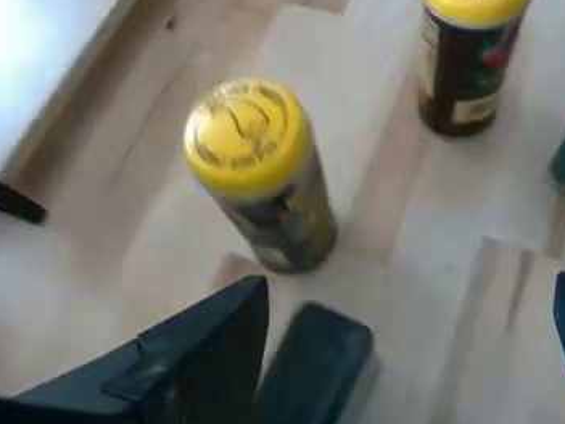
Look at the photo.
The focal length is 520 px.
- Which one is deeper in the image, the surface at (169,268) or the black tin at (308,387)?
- The surface at (169,268)
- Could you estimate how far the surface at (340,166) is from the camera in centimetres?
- 30.9 cm
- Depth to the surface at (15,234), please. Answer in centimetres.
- 33.4 cm
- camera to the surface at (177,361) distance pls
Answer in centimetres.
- 7.2 cm
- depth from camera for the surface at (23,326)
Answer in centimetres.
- 30.9 cm
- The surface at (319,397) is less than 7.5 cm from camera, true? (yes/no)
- No
